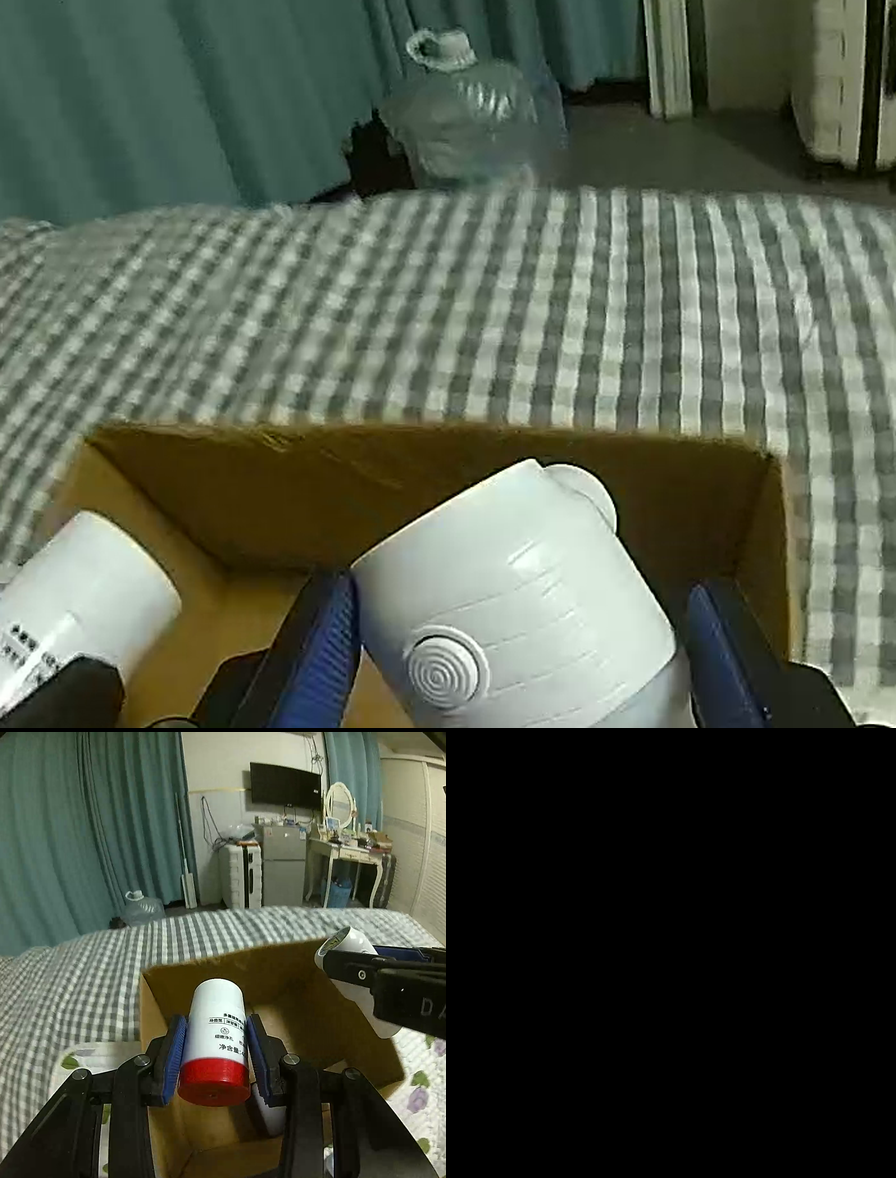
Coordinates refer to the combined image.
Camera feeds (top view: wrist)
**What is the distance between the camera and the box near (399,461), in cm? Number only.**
22.8

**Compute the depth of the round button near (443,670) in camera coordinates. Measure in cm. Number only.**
10.4

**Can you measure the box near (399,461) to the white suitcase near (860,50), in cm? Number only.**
153.8

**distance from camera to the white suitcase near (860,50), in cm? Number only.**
134.2

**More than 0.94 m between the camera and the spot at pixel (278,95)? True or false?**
True

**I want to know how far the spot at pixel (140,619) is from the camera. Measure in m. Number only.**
0.163

